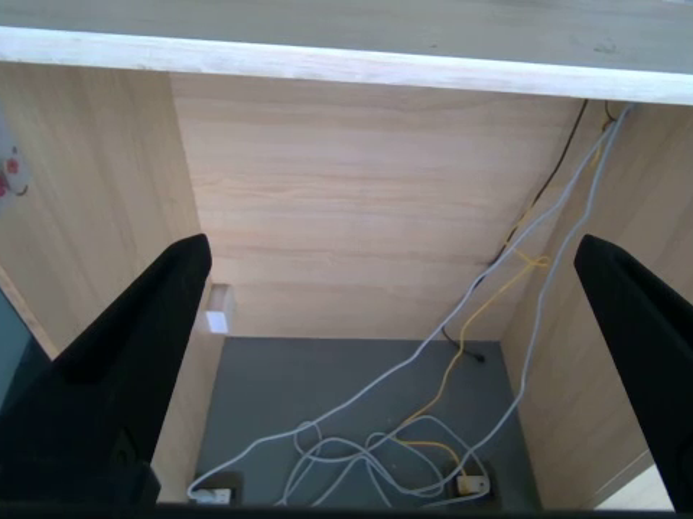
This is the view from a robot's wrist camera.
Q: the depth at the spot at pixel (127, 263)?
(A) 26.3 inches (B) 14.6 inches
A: A
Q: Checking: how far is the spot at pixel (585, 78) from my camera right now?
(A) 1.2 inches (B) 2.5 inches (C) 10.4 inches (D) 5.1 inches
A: C
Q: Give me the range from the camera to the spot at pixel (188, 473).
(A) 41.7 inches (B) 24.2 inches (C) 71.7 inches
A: A
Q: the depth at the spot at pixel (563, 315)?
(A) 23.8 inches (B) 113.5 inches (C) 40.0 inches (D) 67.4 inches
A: C
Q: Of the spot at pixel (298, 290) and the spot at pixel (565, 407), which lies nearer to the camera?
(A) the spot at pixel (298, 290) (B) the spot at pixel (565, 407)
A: B
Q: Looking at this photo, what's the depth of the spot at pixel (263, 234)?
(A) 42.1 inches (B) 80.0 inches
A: A
